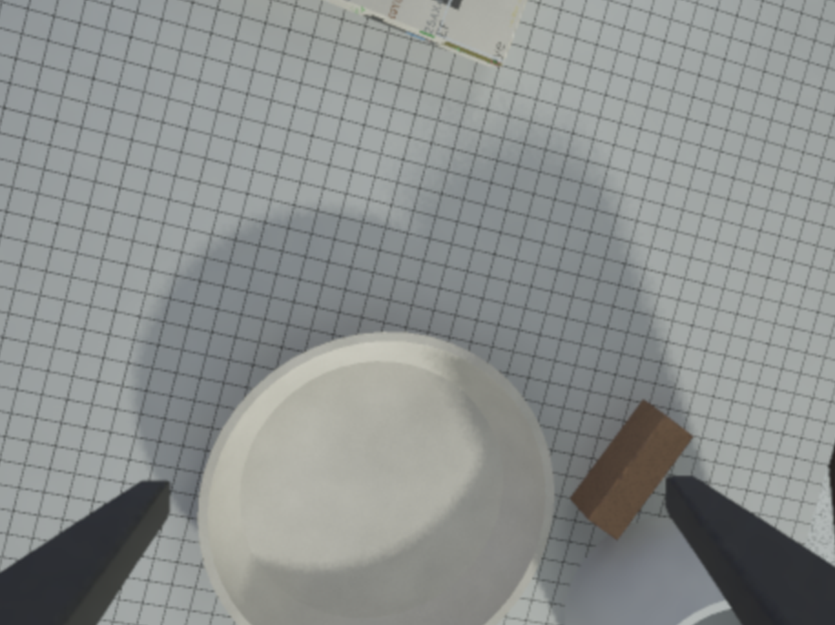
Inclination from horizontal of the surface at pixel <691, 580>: 90 degrees
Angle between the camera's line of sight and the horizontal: 74 degrees
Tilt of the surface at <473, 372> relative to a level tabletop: 58 degrees
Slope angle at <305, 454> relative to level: 0 degrees
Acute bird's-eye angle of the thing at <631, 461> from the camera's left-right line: 52 degrees
